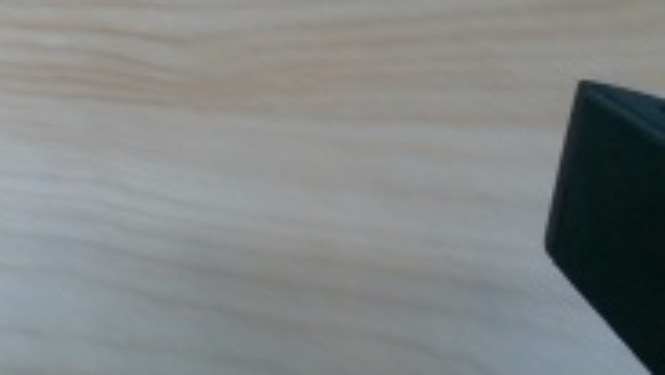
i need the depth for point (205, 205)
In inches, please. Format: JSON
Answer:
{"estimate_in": 5.7}
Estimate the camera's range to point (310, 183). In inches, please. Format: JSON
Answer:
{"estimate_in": 5.8}
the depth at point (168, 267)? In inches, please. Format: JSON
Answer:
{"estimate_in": 5.4}
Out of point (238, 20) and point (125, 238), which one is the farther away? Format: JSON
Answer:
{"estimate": "point (238, 20)"}
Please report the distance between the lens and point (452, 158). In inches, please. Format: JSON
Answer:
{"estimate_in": 6.0}
